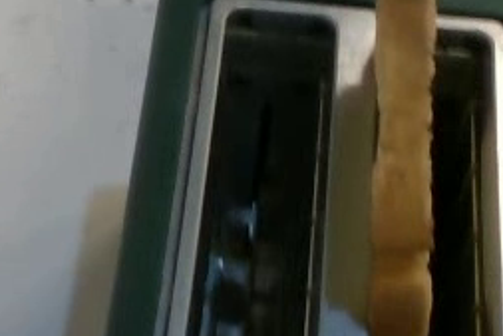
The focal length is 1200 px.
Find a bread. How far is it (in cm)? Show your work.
Pixel: (400, 307)
Opposite edges: (373, 189), (431, 189)
Size in the image = 431 - 373 = 58 px
Real size ~ 1.4 cm
Depth = focal length * real size / size in the image = 1200 * 1.4 / 58 = 29.0 cm
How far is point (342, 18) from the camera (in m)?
0.373
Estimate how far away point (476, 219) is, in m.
0.355
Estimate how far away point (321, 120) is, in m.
0.369
